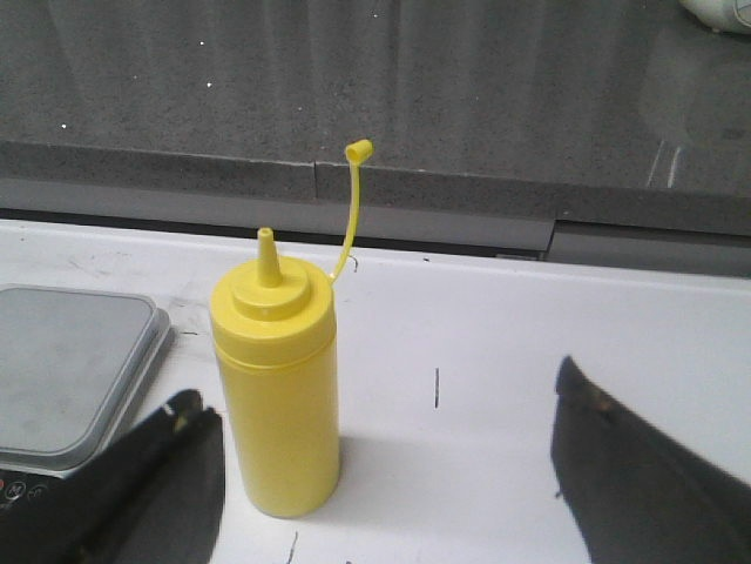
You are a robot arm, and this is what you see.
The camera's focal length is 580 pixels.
- the bottle located at (272, 304) distance along gripper axis: 14 cm
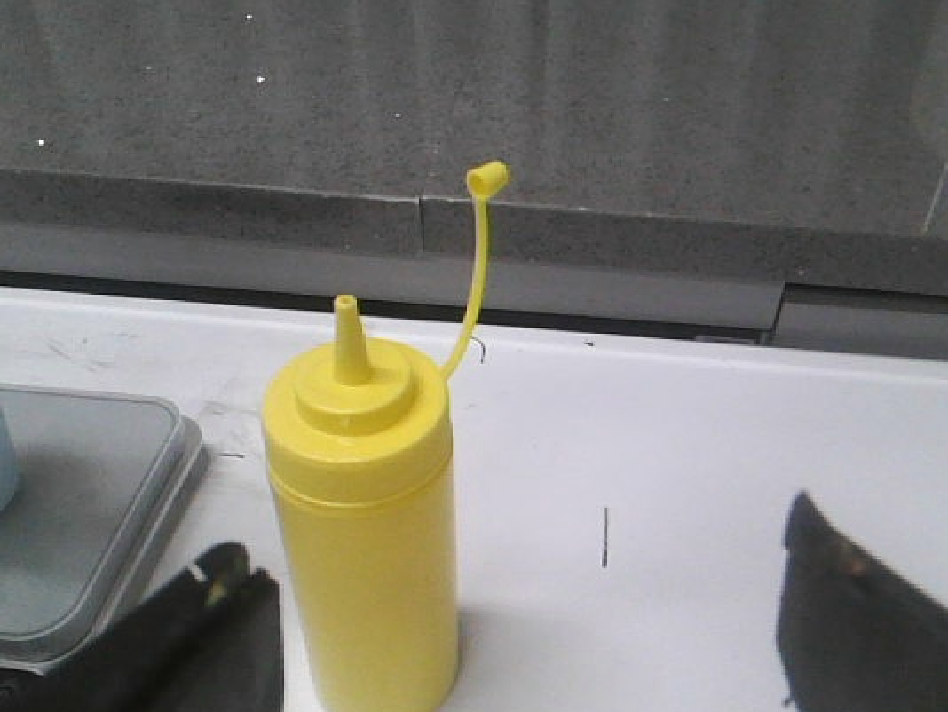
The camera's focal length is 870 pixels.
- the bottle located at (355, 411) distance along gripper axis: 14 cm
